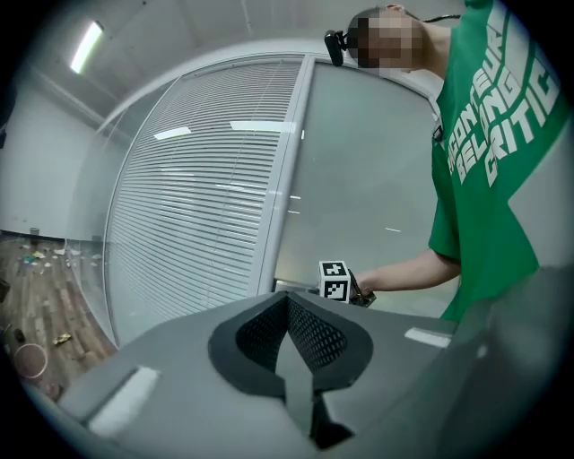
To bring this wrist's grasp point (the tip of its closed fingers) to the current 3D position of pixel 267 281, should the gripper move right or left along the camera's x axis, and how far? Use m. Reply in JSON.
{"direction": "left", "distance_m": 0.064}

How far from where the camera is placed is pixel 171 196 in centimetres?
42.5

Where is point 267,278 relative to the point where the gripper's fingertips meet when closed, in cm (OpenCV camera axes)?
(-6.4, 9.3, 25.8)

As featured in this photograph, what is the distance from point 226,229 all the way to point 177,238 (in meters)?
0.211

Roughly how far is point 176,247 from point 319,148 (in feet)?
2.059

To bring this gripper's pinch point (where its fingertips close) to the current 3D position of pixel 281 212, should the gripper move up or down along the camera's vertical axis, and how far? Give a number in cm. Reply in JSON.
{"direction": "up", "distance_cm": 9.4}

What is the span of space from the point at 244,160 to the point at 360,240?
1.500ft

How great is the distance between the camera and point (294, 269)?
403mm

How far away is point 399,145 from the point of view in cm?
41.3

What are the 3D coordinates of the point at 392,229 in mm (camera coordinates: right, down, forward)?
(351, 10, 386)

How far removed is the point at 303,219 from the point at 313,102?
530mm

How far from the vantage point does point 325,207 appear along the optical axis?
415mm

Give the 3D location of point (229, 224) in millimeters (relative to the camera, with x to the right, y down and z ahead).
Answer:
(-178, -8, 395)

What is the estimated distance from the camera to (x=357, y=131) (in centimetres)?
43.4

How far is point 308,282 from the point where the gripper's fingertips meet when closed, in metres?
0.314

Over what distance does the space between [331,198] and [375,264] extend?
0.846 feet

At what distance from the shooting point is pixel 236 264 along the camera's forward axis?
381 millimetres

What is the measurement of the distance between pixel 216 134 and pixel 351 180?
54.1cm

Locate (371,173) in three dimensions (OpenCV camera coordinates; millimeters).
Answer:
(296, -189, 412)

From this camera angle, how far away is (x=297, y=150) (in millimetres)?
417

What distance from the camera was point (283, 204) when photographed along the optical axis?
1.277 ft

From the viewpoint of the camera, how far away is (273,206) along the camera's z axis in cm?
38.5
